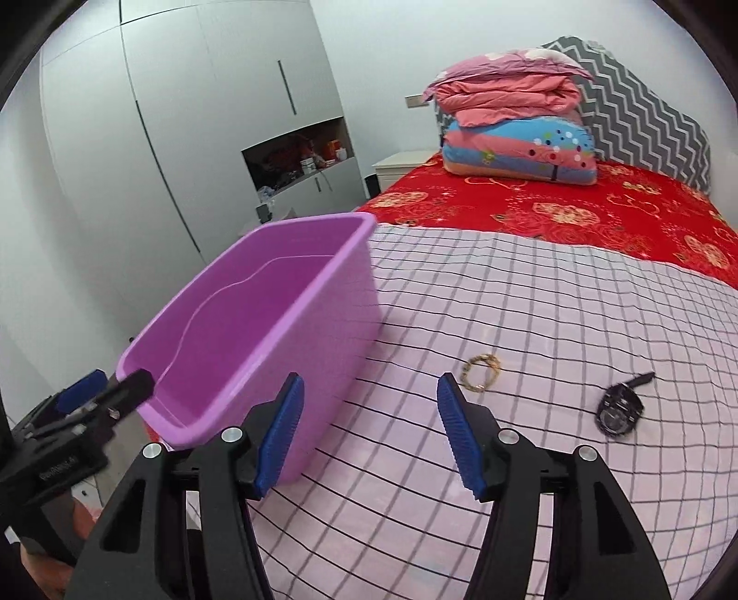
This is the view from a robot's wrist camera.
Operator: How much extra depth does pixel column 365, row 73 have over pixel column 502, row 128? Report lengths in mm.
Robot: by 772 mm
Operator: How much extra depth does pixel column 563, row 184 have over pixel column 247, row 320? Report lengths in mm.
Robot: by 351 mm
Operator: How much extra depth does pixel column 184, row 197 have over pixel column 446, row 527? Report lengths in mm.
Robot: by 950 mm
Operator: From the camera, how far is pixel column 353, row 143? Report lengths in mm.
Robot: Maybe 2093 mm.
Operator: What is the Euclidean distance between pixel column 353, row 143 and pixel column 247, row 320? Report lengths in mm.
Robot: Close to 2191 mm.
